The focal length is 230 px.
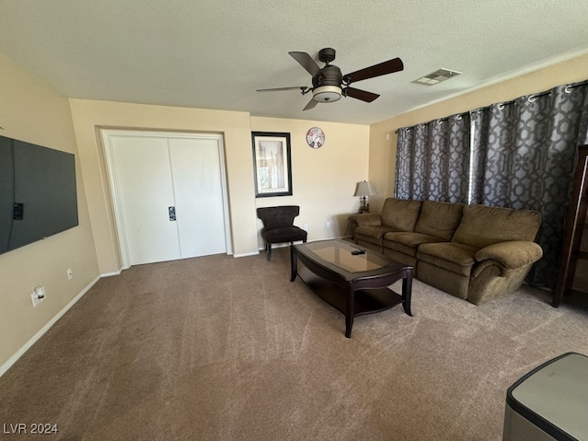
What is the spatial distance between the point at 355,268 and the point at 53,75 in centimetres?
352

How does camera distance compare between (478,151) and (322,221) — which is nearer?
(478,151)

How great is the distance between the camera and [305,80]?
2.59 meters

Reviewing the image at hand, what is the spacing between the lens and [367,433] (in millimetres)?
1206

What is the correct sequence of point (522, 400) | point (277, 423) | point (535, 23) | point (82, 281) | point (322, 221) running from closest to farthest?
point (522, 400) → point (277, 423) → point (535, 23) → point (82, 281) → point (322, 221)

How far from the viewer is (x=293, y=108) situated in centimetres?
362

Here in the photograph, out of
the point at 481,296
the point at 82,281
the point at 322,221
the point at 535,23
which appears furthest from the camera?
the point at 322,221

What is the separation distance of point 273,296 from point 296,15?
2521 mm

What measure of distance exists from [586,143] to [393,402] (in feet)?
9.47

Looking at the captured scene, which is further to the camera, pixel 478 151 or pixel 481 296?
pixel 478 151

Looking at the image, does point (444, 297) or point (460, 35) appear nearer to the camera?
point (460, 35)

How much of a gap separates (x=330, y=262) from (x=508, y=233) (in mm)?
1957

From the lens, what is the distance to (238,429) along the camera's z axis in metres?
1.25

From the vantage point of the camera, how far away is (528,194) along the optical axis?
8.53 feet

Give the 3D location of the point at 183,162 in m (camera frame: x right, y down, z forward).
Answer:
(-1.79, -0.94, 3.77)

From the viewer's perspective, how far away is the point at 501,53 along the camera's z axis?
2.18 meters

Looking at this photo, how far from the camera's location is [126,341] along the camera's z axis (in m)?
1.98

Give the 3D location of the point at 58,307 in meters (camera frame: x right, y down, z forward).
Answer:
(-2.40, 0.88, 2.37)

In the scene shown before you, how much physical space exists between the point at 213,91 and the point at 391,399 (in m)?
3.40

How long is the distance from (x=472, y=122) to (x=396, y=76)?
1284 mm

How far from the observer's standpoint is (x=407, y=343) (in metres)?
1.84

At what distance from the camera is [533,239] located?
7.69ft

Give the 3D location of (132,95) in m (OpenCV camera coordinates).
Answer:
(-1.99, -1.55, 2.87)
